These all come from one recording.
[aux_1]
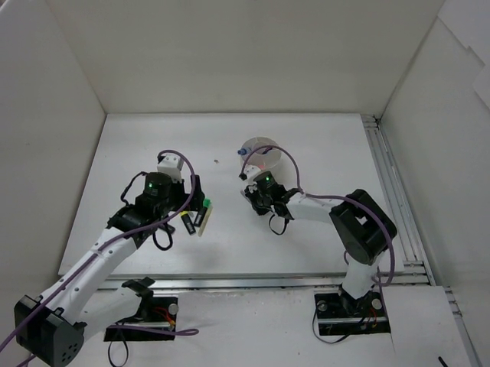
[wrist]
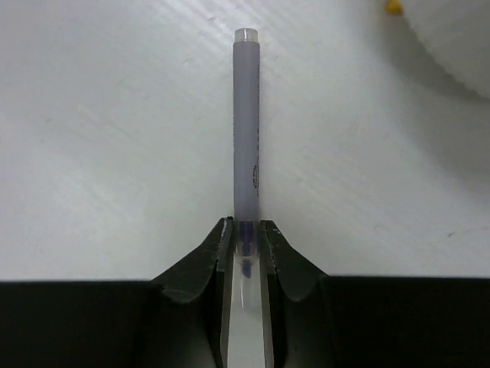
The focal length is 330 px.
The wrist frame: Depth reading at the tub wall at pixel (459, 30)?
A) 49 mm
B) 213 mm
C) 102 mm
C
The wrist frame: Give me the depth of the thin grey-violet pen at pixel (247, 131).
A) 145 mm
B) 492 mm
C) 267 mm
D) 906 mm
A
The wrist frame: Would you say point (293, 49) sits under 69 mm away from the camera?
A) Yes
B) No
B
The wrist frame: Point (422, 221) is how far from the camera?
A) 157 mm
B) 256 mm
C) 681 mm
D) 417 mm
A
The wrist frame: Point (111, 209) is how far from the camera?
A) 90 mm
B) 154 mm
B
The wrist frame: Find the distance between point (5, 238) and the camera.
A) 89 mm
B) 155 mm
B
